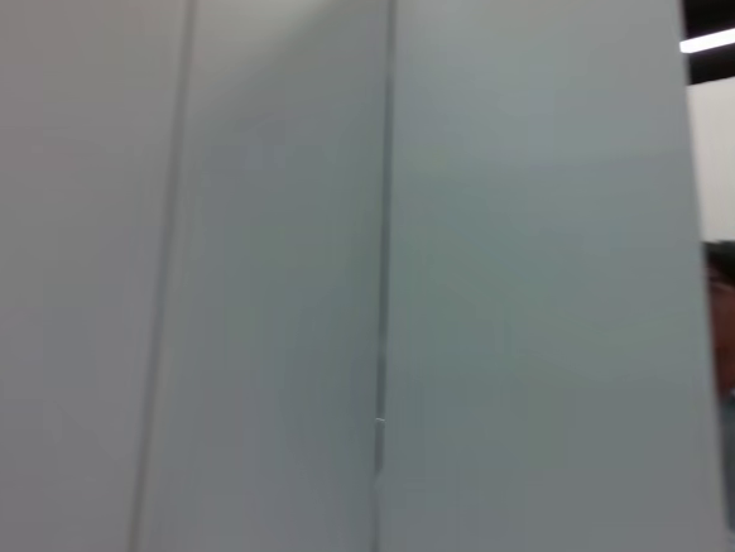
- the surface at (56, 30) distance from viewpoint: 0.570 metres.
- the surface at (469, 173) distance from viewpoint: 0.910 metres.
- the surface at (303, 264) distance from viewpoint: 0.788 metres.
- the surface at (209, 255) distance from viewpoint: 0.679 metres.
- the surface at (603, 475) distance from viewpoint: 0.764 metres.
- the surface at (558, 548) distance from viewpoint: 0.764 metres.
